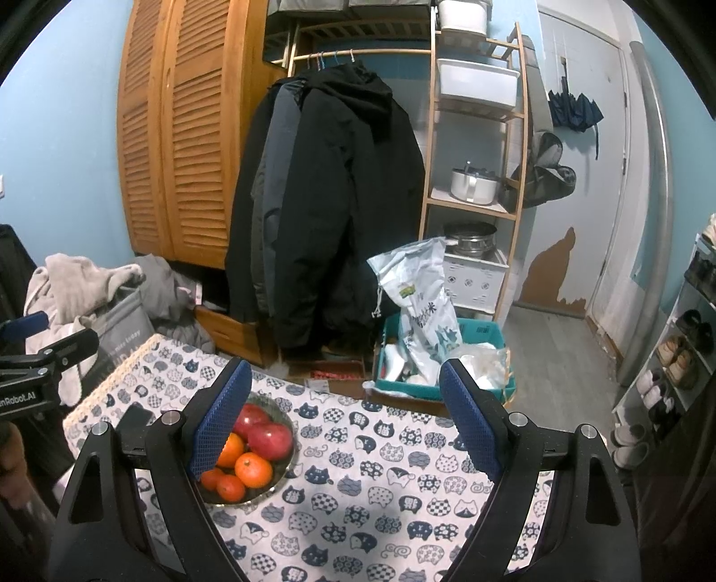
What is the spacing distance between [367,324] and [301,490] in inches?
18.47

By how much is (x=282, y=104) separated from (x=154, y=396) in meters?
0.777

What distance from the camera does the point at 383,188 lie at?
0.662 m

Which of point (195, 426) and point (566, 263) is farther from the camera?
point (566, 263)

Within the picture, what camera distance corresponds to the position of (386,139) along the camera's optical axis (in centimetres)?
74.6

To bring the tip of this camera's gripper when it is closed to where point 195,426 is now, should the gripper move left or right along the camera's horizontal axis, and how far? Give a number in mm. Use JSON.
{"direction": "left", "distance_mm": 46}

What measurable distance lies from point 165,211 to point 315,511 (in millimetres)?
1047

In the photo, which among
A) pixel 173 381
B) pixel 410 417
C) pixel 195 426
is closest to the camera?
pixel 195 426

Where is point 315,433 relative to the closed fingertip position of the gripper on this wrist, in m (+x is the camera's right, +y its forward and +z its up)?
(-0.056, 0.319, -0.222)

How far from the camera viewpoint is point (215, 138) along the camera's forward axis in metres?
0.664

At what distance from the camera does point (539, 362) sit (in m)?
1.099

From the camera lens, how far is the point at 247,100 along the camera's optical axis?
1.994 ft

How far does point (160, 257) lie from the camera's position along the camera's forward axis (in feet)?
2.925

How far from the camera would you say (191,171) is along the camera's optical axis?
743mm

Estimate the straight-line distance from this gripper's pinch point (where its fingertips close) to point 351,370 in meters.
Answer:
0.830

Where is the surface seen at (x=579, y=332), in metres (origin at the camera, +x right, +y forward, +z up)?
(1.483, 1.272, -0.274)

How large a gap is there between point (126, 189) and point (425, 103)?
1312 millimetres

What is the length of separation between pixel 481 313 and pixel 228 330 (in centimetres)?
91.8

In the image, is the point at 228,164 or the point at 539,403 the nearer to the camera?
the point at 228,164

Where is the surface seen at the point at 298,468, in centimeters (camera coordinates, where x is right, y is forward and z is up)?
(-7.8, 38.2, -29.5)

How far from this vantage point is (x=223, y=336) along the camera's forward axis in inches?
40.79

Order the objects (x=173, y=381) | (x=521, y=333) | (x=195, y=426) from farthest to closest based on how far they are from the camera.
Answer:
(x=521, y=333), (x=173, y=381), (x=195, y=426)

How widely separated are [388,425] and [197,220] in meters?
0.843

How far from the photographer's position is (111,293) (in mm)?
625

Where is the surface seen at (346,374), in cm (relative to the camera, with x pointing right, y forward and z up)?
(0.0, 91.3, -29.0)

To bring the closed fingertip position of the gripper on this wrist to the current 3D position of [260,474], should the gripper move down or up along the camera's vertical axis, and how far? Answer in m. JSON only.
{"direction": "down", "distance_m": 0.246}

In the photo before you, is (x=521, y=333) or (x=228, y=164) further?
(x=521, y=333)
